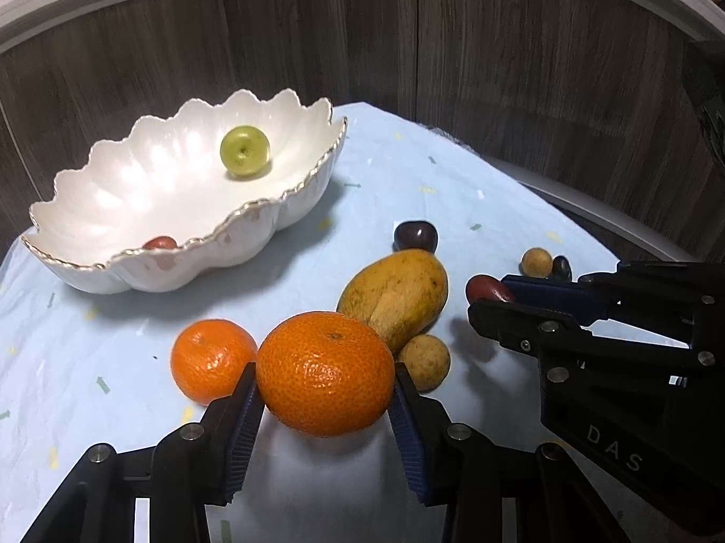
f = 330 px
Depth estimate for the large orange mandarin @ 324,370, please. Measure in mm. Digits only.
91

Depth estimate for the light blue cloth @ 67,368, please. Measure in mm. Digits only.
167

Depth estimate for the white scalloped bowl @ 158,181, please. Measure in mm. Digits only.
310

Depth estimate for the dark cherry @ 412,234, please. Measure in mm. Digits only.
202

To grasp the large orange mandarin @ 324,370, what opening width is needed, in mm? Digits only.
44

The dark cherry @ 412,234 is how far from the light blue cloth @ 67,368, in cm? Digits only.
25

